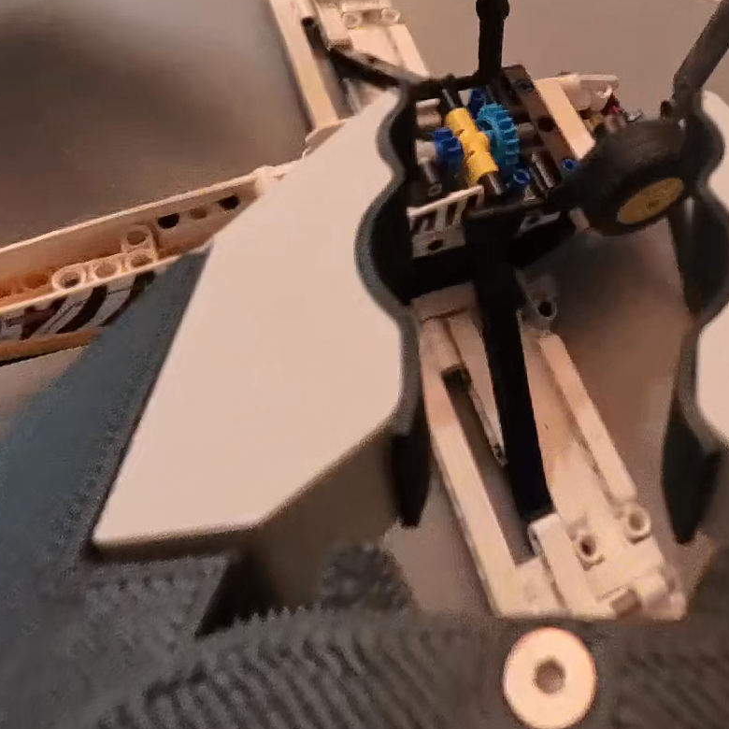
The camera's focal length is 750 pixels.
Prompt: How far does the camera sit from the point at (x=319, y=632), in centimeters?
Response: ~6.1 centimeters

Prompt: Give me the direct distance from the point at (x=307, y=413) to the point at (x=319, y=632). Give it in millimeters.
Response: ~23 millimeters

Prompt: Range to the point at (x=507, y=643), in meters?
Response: ~0.058 meters

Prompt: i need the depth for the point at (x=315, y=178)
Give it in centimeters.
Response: ~10.7 centimeters

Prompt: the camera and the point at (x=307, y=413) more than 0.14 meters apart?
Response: no

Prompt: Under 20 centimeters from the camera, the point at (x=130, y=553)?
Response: yes

